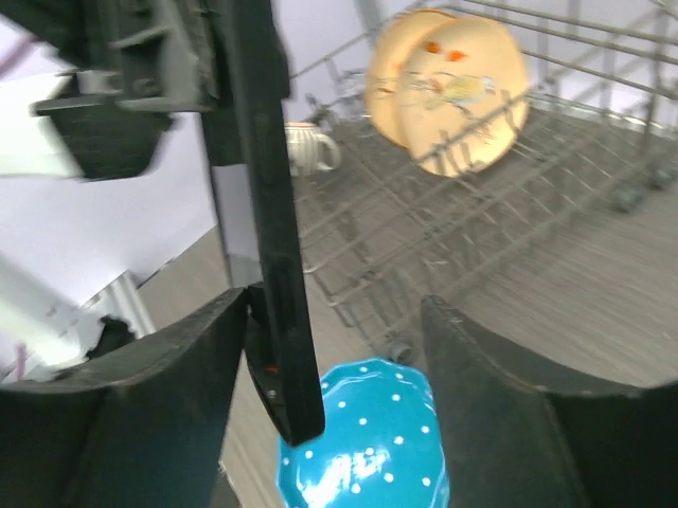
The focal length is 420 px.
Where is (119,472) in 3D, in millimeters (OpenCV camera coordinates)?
(-37, 36, 68)

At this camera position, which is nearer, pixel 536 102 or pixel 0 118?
pixel 0 118

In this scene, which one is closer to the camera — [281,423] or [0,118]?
[281,423]

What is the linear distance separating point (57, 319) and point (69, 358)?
2.04 inches

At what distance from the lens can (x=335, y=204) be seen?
2.319ft

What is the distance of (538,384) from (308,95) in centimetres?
89.0

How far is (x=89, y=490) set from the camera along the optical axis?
0.207ft

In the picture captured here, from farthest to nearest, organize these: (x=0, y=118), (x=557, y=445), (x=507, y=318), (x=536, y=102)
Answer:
1. (x=536, y=102)
2. (x=507, y=318)
3. (x=0, y=118)
4. (x=557, y=445)

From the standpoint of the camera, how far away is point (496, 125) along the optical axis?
0.580 metres

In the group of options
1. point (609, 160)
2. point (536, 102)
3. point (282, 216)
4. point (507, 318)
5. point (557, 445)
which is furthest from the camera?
point (536, 102)

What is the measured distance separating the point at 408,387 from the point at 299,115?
0.647 metres

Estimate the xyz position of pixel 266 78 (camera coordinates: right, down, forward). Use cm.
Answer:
(-1.8, -4.2, 10.0)

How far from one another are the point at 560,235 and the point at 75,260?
81.4 centimetres

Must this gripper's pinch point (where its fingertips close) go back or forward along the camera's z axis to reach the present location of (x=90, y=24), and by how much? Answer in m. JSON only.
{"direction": "forward", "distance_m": 0.076}

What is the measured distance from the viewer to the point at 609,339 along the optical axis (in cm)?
41.8

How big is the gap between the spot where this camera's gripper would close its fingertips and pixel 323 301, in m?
0.448

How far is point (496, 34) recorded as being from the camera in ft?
1.733

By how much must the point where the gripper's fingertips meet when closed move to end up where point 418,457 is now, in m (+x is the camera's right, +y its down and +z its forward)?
(0.080, 0.185, 0.259)

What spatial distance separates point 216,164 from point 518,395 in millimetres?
118

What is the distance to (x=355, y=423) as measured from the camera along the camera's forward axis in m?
0.454

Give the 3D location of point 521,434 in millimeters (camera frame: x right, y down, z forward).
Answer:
(29, 29, 67)

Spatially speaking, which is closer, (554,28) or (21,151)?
(21,151)

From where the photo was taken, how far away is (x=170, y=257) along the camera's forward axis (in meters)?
0.872

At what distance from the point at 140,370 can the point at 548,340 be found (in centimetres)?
45.3

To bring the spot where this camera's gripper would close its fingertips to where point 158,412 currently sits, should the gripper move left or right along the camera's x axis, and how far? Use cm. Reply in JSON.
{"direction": "left", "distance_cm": 3.2}

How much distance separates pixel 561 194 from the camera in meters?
0.543

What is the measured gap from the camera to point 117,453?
65 millimetres
